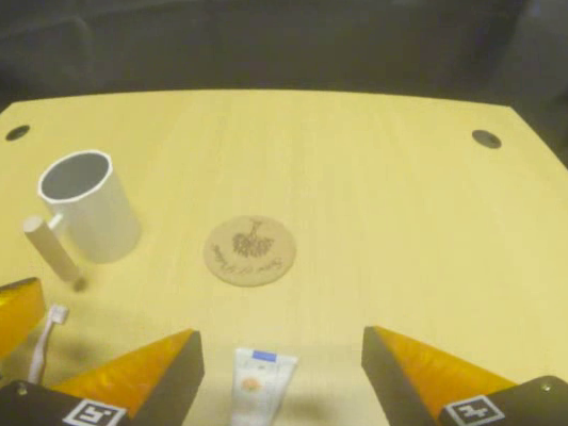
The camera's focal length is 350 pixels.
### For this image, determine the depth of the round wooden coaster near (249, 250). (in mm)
344 mm.

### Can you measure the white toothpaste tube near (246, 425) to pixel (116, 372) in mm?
146 mm.

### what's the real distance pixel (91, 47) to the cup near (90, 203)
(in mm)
594 mm.

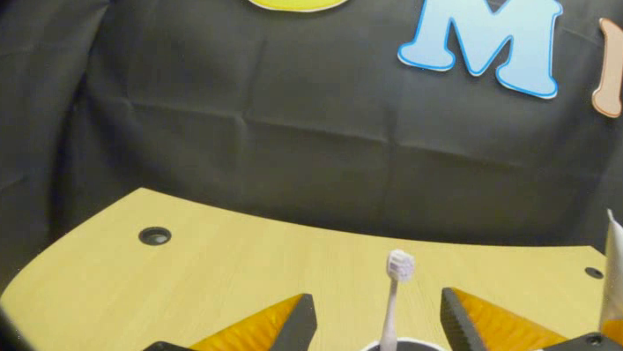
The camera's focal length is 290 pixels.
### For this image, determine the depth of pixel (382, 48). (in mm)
502 mm.

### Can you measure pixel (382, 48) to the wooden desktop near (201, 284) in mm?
569 mm.

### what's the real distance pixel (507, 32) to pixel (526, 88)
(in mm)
156 mm.

